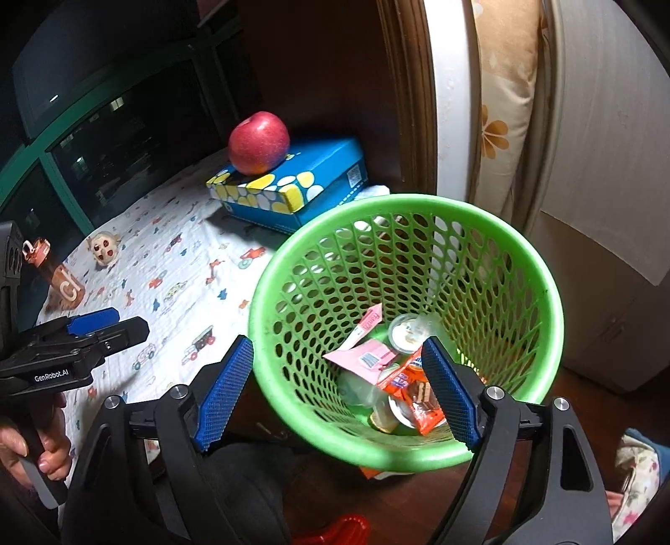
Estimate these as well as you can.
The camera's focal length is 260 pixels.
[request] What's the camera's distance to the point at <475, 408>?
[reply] 6.5 cm
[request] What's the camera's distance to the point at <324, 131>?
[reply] 37.6 cm
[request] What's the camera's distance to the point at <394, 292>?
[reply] 37.7 cm
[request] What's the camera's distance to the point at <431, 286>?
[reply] 34.8 cm
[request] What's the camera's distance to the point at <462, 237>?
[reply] 27.1 cm
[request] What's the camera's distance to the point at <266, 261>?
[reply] 33.1 cm
